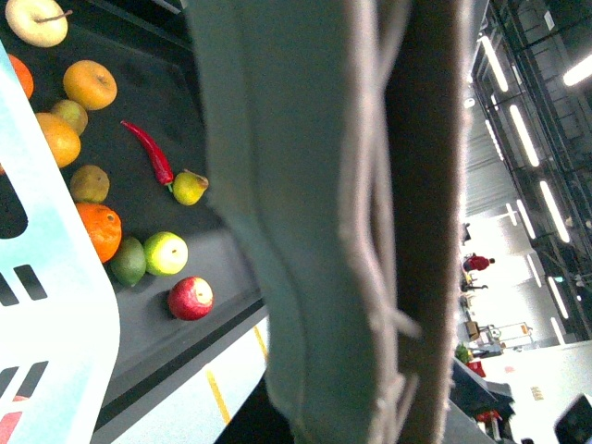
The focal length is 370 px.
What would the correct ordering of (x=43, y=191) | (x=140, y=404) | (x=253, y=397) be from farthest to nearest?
(x=140, y=404)
(x=43, y=191)
(x=253, y=397)

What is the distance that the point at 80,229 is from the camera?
209 mm

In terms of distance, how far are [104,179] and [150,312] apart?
236mm

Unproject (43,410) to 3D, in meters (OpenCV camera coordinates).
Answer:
(-0.136, 0.100, 0.198)

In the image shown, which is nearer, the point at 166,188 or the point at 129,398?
the point at 129,398

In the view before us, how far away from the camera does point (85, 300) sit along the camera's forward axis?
0.709ft

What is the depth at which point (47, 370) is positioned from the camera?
211mm

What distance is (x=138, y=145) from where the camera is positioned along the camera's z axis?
74.9 cm

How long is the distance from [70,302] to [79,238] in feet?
0.133

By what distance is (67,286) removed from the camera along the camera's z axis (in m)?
0.214

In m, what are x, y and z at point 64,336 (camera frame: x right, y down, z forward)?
(-0.139, 0.067, 0.220)

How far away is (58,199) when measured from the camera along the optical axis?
0.202 meters

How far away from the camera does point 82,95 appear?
612mm

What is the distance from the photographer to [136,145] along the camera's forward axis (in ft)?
2.440

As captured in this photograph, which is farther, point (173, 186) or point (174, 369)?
point (173, 186)

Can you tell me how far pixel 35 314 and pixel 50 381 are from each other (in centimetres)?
4.2

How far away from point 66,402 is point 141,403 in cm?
36.6

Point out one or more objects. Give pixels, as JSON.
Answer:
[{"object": "handle", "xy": [305, 232]}]
